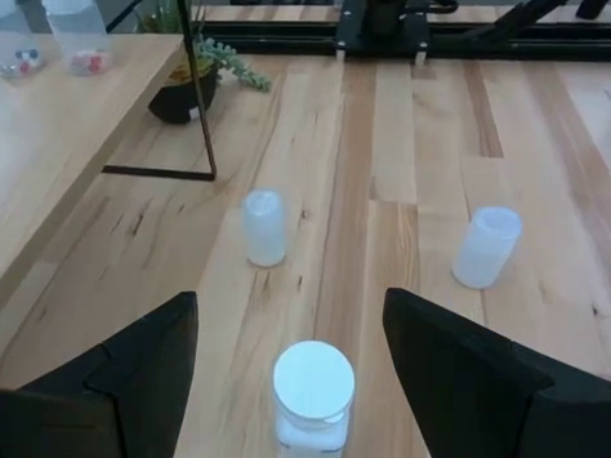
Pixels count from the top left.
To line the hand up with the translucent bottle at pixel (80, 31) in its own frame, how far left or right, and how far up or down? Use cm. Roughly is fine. 13 centimeters left, then 9 centimeters up
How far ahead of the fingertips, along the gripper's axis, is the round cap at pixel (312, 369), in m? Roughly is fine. about 0.07 meters
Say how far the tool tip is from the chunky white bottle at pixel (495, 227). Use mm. about 241 millimeters
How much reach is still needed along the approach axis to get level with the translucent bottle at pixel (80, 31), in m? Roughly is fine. about 0.22 meters
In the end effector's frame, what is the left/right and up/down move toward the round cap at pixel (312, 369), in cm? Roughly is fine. 2 centimeters right, then 7 centimeters down
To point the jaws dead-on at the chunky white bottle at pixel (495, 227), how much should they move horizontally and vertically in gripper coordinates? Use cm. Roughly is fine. 16 centimeters right, then 4 centimeters down
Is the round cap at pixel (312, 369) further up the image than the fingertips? no
